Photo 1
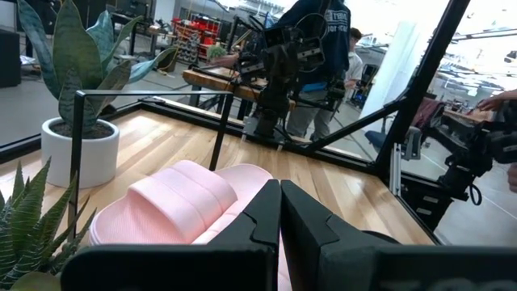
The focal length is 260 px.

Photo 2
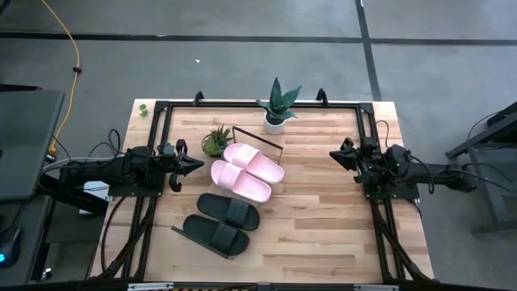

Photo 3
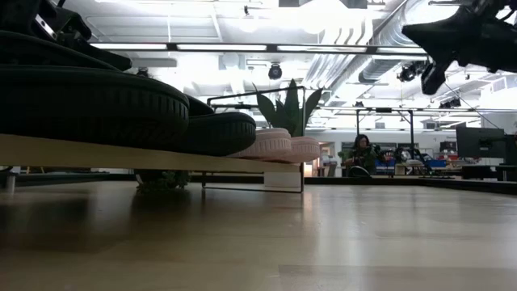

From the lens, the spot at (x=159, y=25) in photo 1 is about 454 cm away.
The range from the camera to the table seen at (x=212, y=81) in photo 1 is 177 cm.
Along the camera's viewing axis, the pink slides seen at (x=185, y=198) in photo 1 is 25 cm out.
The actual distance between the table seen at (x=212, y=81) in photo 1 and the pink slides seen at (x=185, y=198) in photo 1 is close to 162 cm.
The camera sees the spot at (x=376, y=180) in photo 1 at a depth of 76 cm.
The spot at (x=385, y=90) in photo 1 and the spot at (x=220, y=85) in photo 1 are 275 cm apart.
